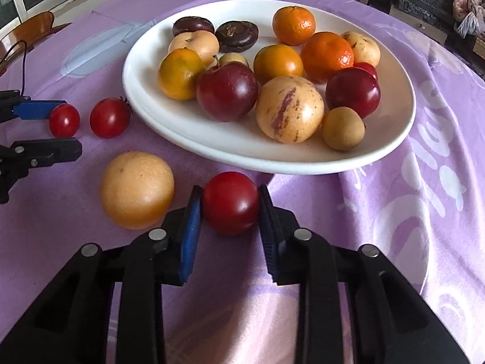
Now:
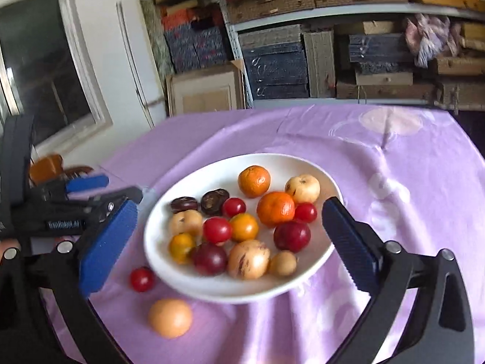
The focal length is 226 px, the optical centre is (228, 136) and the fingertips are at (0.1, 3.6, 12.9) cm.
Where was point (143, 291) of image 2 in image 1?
[107, 136]
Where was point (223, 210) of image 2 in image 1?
[247, 45]
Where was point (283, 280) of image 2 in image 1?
[337, 154]
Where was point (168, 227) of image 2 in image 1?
[164, 53]
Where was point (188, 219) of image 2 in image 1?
[198, 40]
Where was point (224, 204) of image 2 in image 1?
[251, 39]
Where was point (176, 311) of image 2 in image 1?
[149, 176]
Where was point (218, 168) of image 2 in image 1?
[244, 5]
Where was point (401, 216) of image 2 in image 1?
[455, 136]
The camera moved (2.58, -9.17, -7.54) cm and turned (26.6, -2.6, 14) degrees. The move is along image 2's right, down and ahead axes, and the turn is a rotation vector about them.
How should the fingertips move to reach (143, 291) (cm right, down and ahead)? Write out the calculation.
In image 1: (107, 136)
Lens distortion: too large to triangulate
Depth by eye ~ 20.6 cm
Right of the camera ~ -10.1 cm
Down from the camera ~ 18.2 cm
Offset = (right, down, depth) - fingertips = (-10.1, 18.2, 20.6) - (0.1, 3.6, 12.9) = (-10.2, 14.6, 7.7) cm
Between the fingers? no
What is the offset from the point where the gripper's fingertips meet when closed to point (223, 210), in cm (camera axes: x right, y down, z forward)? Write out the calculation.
In image 1: (247, 45)
Lens distortion: too large to triangulate
Depth by eye ~ 29.1 cm
Right of the camera ~ -0.8 cm
Down from the camera ~ 9.8 cm
Offset = (right, down, depth) - fingertips = (-0.8, 9.8, 29.1) - (0.1, 3.6, 12.9) = (-0.9, 6.2, 16.2) cm
Between the fingers? no
